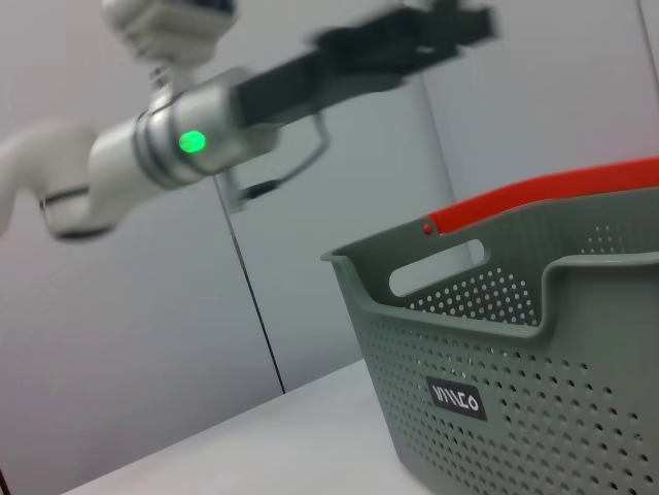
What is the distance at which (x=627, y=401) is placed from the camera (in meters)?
0.268

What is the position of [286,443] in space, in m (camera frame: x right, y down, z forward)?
(-0.050, 0.196, 0.632)

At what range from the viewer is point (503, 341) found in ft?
1.044

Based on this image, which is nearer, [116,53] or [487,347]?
[487,347]

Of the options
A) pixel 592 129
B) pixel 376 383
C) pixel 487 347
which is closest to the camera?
pixel 487 347

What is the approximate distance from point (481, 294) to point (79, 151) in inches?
15.06

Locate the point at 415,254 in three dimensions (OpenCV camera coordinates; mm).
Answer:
(73, 5, 573)

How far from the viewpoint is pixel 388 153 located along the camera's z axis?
910mm

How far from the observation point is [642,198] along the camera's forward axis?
524 millimetres

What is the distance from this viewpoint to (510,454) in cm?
34.7

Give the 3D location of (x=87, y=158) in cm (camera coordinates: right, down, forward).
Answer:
(-20.5, -7.5, 51.8)

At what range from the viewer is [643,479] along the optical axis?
272 millimetres

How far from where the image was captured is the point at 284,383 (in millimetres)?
905

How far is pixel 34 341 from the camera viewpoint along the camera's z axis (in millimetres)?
810

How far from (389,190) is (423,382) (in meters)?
0.535

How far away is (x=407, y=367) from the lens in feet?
1.395

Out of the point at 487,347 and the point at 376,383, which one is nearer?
the point at 487,347

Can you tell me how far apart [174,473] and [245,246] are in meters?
0.328

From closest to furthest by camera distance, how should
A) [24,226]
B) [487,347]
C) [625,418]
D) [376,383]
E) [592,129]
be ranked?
[625,418] → [487,347] → [376,383] → [592,129] → [24,226]

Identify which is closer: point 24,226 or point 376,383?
point 376,383

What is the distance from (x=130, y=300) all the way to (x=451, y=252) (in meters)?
0.469

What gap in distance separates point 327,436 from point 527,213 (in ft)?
0.961

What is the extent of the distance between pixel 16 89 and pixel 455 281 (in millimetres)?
588
